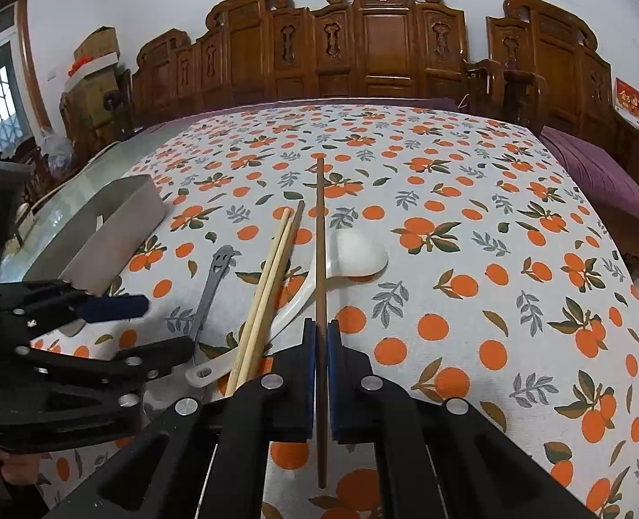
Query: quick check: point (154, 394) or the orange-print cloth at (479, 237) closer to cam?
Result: point (154, 394)
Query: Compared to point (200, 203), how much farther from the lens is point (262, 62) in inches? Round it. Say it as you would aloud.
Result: thirty-one inches
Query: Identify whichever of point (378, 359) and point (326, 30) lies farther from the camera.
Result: point (326, 30)
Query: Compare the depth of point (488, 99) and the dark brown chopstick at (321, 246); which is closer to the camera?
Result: the dark brown chopstick at (321, 246)
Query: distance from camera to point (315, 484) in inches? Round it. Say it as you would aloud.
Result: four inches
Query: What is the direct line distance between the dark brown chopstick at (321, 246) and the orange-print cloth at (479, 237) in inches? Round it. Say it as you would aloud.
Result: six inches
